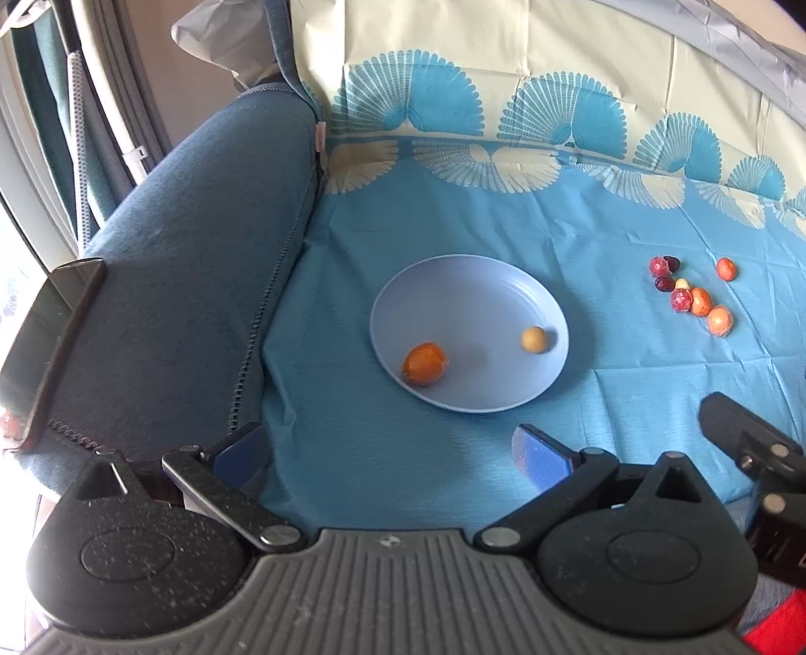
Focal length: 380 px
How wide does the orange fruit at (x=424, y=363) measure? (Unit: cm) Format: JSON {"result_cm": 3.7}
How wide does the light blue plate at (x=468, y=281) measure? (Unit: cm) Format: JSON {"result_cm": 20.0}
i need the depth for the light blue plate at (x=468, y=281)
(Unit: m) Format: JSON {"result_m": 0.419}
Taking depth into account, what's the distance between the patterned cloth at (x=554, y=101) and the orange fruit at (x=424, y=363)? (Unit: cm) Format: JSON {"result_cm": 55.8}
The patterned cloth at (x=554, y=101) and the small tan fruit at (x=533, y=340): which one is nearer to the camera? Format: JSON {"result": "small tan fruit"}
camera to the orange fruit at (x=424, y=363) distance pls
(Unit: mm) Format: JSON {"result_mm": 332}
